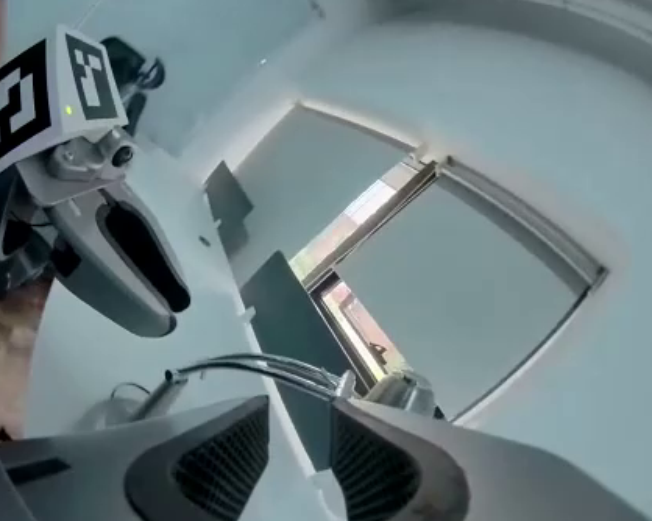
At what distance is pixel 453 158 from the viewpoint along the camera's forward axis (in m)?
0.93

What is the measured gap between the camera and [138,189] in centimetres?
83.4

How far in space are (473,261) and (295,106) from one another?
5.836 feet

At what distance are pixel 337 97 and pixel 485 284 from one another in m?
1.37

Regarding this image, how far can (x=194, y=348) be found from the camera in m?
0.52

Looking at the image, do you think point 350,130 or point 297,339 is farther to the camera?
point 350,130

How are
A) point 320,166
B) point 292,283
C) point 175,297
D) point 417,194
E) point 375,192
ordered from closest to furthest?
point 175,297 → point 292,283 → point 417,194 → point 375,192 → point 320,166

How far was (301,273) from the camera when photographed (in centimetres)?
111.2

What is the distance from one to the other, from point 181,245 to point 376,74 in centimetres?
137.6

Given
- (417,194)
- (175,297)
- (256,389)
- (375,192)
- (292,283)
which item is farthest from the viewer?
(375,192)

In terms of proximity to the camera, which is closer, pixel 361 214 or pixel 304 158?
pixel 361 214

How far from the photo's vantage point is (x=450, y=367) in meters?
0.65

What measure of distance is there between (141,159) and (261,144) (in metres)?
0.94

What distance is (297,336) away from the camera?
66.1cm

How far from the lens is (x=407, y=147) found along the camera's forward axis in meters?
1.04

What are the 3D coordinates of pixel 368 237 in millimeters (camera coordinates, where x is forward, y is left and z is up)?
(997, -181, 97)

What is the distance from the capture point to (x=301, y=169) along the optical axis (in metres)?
1.33

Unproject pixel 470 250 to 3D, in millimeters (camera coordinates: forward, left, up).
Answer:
(777, -509, 44)

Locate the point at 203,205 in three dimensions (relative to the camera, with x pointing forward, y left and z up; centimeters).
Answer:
(133.4, 74.4, 35.5)

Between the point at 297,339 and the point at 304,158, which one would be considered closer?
the point at 297,339

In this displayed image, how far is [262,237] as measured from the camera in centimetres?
123.6

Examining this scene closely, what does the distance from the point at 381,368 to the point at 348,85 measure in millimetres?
1653

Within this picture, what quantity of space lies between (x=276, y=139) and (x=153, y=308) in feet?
5.97
